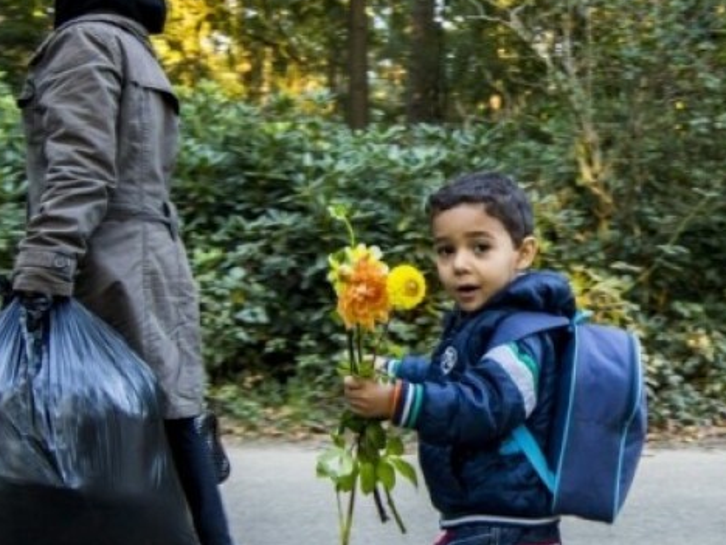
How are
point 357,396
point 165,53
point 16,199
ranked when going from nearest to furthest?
point 357,396 → point 16,199 → point 165,53

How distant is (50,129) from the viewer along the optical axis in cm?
275

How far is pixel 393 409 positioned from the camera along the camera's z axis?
80.4 inches

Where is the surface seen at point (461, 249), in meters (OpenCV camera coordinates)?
(0.20, -0.05, 2.17)

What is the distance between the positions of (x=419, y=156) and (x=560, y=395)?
4162 mm

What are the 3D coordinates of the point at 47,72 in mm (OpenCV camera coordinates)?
(-830, -526, 2807)

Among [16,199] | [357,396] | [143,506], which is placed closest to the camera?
[357,396]

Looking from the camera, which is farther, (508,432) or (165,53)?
(165,53)

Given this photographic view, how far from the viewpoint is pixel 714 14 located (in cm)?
595

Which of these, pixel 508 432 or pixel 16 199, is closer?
pixel 508 432

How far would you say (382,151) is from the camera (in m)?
6.17

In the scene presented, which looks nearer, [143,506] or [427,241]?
[143,506]

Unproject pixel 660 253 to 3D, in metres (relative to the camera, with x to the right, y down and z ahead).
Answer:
(1.70, -0.11, 6.02)

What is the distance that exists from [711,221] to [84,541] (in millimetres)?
4588

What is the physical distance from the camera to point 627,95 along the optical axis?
6.05 metres

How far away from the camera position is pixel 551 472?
7.01 ft

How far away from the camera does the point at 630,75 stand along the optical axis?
6.01 metres

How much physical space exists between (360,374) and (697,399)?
384cm

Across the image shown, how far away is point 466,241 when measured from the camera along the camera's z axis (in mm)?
2167

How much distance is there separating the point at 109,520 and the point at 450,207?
3.86 feet

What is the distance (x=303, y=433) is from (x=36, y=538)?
2528mm

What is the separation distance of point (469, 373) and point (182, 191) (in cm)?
417

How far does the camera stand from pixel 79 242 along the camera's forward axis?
106 inches
